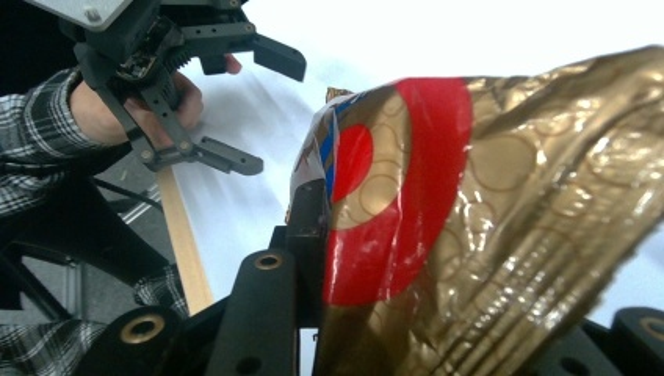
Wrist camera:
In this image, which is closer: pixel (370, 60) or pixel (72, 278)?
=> Pixel (370, 60)
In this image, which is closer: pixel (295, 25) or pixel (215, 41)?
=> Pixel (215, 41)
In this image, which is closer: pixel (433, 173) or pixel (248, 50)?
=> Pixel (433, 173)
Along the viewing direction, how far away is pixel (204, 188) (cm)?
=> ~28.6 cm
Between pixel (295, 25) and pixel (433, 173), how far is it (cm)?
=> ~33.2 cm
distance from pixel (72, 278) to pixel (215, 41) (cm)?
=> ~158.0 cm
